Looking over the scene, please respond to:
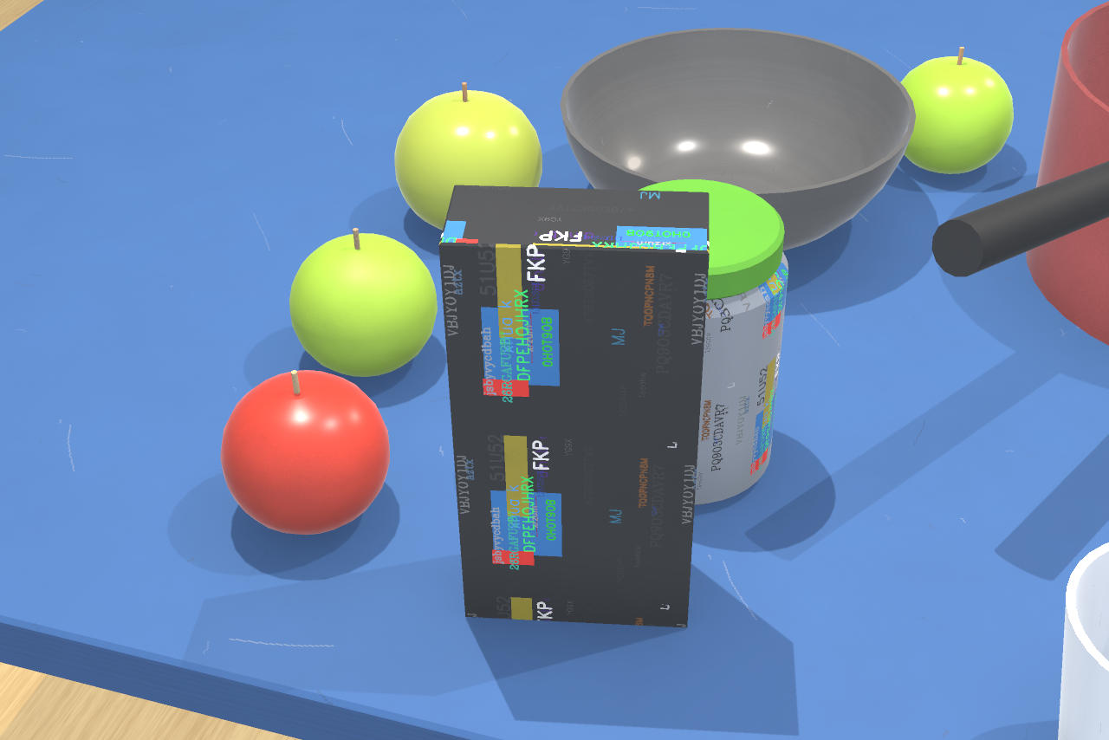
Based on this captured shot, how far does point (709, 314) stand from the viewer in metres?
0.578

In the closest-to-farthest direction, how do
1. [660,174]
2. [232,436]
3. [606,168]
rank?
[232,436]
[606,168]
[660,174]

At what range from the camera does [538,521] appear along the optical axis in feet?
1.836

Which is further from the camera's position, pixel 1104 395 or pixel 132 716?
pixel 132 716

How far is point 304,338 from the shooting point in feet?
2.279

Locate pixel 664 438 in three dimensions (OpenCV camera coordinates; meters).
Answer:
(0.039, 0.024, 0.530)

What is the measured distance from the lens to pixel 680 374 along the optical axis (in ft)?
1.681

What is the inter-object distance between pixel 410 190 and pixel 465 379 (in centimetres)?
28.8

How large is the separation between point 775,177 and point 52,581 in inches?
17.86

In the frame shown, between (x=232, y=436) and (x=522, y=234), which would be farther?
(x=232, y=436)

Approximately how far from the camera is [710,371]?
1.948ft

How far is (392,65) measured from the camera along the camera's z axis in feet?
3.230

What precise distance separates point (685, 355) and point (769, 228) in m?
0.106

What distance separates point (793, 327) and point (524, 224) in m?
0.284

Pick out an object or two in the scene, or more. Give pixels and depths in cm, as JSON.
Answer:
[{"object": "bowl", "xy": [742, 120], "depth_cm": 87.1}]

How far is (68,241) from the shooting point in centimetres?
81.9

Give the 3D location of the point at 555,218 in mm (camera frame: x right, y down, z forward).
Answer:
(0, -50, 498)

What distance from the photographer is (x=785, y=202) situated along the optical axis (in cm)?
72.2
